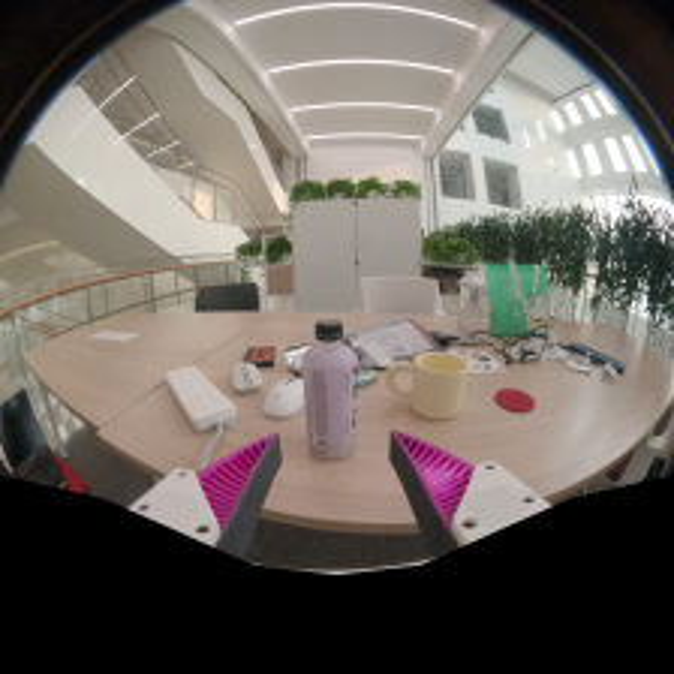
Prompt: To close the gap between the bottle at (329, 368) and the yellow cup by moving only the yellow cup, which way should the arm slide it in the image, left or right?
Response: Left.

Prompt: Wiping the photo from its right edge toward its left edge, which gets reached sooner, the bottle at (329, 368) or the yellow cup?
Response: The yellow cup.

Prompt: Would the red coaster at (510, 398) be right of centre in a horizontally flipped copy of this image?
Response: No.

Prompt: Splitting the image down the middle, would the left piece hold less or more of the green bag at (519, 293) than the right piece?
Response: Less.

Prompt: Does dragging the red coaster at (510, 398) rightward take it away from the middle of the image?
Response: Yes.

